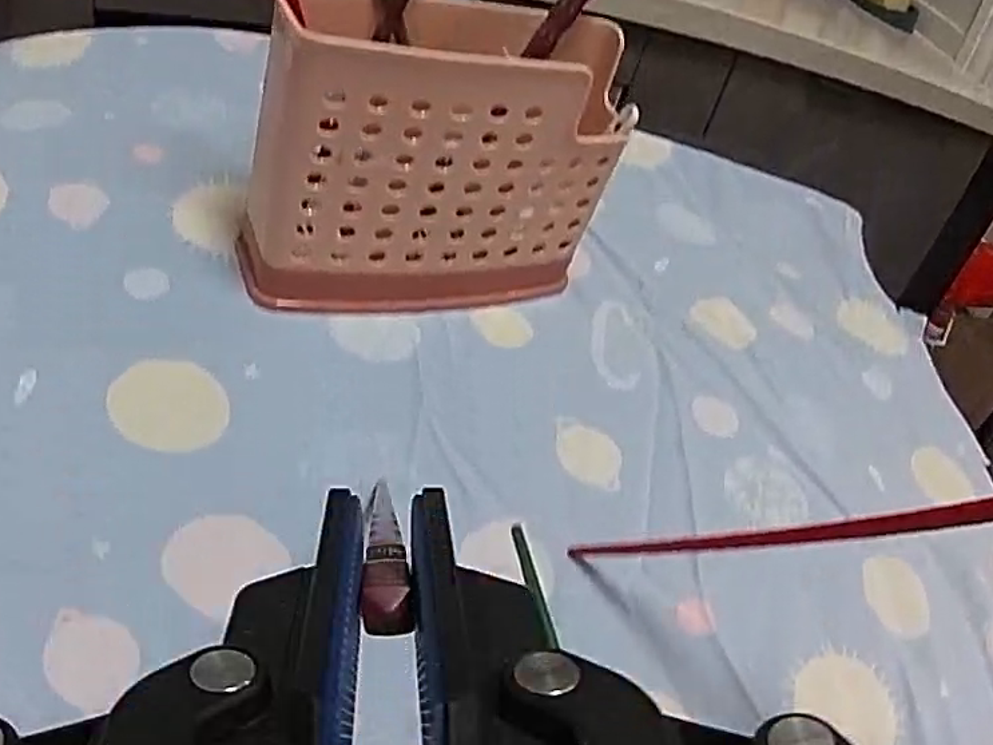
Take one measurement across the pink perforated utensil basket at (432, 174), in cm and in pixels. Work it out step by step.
Physical span ≈ 15.9 cm
Opposite edges: (417, 309), (456, 0)
Apparent span = √((456 - 417)² + (309 - 0)²) = 311 px
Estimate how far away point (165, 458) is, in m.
0.324
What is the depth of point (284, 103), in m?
0.344
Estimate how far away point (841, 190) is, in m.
1.016
